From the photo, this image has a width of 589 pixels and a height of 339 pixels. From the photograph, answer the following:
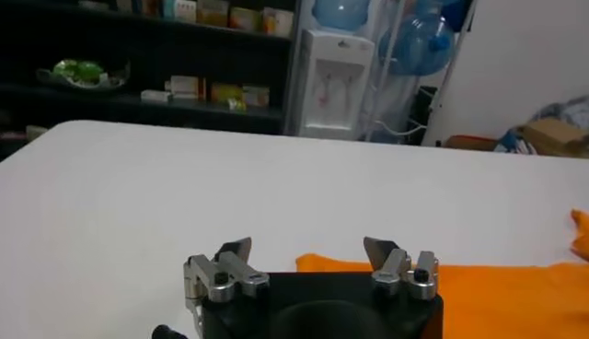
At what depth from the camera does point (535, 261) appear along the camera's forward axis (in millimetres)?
309

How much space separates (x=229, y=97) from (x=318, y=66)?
528 millimetres

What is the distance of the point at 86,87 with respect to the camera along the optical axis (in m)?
1.377

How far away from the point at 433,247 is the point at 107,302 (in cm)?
28.9

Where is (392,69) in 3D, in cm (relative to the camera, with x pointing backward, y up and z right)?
(-154.8, 53.5, 50.0)

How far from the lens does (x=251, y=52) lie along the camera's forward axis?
5.357 feet

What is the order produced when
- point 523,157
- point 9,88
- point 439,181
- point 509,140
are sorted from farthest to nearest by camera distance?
point 509,140 → point 9,88 → point 523,157 → point 439,181

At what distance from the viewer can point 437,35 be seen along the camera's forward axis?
1327mm

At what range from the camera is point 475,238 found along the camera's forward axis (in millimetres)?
329

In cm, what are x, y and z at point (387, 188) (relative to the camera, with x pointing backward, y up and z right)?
(-39.7, -1.8, 12.2)

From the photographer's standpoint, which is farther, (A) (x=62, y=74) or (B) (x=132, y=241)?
(A) (x=62, y=74)

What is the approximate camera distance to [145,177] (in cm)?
34.5

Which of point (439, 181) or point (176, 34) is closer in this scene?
point (439, 181)

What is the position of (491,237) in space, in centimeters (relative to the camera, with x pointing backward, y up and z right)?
(-33.5, -7.0, 21.9)

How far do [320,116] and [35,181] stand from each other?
1296mm

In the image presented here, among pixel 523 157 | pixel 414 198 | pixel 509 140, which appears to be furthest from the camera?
pixel 509 140

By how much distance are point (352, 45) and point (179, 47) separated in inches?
35.43

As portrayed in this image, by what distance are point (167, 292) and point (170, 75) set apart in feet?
5.405

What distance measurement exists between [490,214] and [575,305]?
0.429 feet

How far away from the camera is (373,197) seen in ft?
1.227

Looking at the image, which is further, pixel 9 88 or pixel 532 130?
pixel 532 130

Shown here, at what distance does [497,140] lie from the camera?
204.3 centimetres

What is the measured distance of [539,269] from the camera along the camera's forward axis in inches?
11.69
